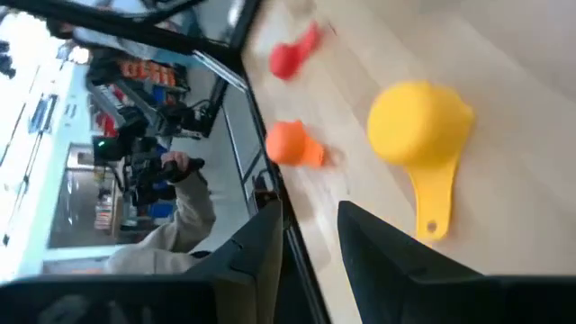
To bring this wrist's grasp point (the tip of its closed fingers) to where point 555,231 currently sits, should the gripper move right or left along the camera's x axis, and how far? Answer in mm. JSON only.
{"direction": "right", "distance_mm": 164}

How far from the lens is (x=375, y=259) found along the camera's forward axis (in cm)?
7.0

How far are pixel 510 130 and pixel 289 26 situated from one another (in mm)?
408

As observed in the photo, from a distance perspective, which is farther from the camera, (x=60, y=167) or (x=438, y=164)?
(x=60, y=167)

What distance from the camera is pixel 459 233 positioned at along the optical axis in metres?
0.239

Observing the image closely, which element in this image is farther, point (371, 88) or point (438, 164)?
point (371, 88)

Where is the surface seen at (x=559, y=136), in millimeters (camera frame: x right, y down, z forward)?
(179, -15, 190)

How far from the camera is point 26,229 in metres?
3.350

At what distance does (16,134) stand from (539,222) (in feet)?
15.933

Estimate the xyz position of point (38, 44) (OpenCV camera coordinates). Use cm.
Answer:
(-329.4, -152.2, 382.4)

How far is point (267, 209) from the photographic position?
9.2 cm

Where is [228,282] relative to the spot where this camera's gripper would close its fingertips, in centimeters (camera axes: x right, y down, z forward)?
(-1.8, -0.3, -7.3)

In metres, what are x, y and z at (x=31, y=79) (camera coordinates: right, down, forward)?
(-3.308, -1.036, 3.743)

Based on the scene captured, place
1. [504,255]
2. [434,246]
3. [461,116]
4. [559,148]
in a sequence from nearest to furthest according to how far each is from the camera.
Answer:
[559,148] → [504,255] → [461,116] → [434,246]

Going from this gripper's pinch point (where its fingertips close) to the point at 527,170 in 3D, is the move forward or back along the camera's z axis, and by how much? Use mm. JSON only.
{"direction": "forward", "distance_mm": 94}

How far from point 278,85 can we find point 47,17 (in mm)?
462

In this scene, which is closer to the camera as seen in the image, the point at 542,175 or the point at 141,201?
the point at 542,175

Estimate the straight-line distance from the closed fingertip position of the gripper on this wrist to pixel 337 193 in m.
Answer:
0.271

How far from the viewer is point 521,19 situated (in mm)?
214

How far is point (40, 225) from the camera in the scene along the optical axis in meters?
3.399

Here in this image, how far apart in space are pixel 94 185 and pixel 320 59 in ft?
13.516

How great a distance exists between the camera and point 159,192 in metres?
0.697

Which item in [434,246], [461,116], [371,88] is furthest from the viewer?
[371,88]

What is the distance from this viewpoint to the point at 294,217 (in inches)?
18.01

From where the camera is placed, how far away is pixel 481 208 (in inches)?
8.91

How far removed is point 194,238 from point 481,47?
780 millimetres

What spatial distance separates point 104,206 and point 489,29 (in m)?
4.253
